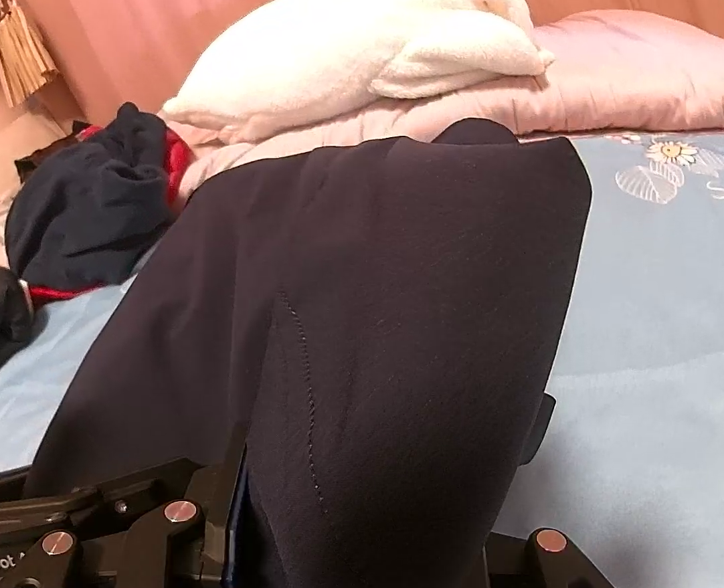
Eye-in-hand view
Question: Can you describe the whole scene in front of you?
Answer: I'm looking at a bed with a light blue floral cover, and a large piece of dark fabric is right in front of me, between the parts of my gripper. Behind it are a fluffy cream-white item and pink bedding against a pinkish wall. A bundle of navy and red fabric sits on the left.

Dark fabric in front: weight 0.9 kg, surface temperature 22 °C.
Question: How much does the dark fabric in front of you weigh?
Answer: The dark fabric weighs 0.9 kg.

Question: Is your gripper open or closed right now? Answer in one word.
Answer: Open

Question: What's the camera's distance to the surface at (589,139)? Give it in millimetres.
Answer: 392 mm

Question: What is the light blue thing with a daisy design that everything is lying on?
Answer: It looks like a bed sheet or bed cover.

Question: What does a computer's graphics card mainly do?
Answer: It processes and produces the images that are shown on the screen.

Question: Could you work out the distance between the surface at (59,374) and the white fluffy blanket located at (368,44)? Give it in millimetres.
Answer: 524 mm

